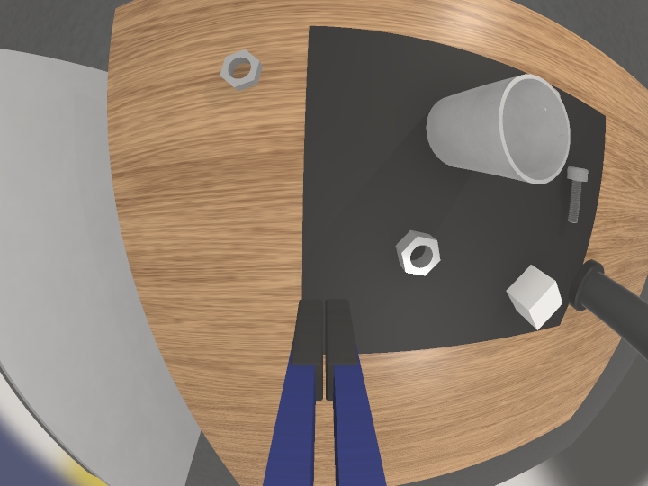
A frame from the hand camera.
(1) The cube at (535,296) is how far from the camera?
(a) 26 cm (b) 42 cm (c) 70 cm
Solution: a
(2) Between the nut at (426,258) and the cube at (535,296), how far is it?
(a) 28 cm (b) 16 cm (c) 49 cm (d) 9 cm
Solution: b
(3) If I'm looking through this camera, how far away is the nut at (426,258)?
(a) 27 cm (b) 18 cm
Solution: a
(4) closer to camera: the bolt at (575,200) or the mug at (526,130)?
(a) the bolt (b) the mug
Solution: b
(5) Does point (155,212) lie beyond 10 cm of the camera?
(a) No (b) Yes
Solution: b
(6) Please determine how far apart the mug at (526,130) and the bolt at (575,200) are.
(a) 3 cm (b) 10 cm (c) 17 cm (d) 5 cm
Solution: c
(7) Depth reading at point (421,466)?
(a) 31 cm (b) 47 cm
Solution: b
